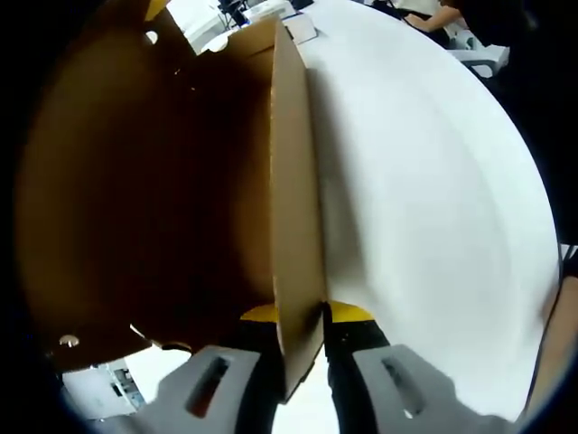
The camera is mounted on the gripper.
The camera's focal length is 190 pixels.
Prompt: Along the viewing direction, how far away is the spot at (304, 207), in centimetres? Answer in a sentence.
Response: The spot at (304, 207) sits 11.5 cm from the camera.

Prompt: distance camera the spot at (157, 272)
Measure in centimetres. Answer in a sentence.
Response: The estimated depth of the spot at (157, 272) from the camera is 13.9 cm.

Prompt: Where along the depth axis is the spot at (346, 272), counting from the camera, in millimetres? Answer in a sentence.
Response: Relative to the camera, the spot at (346, 272) sits at a depth of 142 mm.

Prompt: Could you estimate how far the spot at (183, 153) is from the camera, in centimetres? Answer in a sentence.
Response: The range from the camera to the spot at (183, 153) is 18.2 cm.

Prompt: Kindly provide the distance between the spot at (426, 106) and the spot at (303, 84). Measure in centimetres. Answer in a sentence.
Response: The spot at (426, 106) and the spot at (303, 84) sit about 12.5 cm from each other.

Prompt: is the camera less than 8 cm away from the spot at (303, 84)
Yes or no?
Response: no

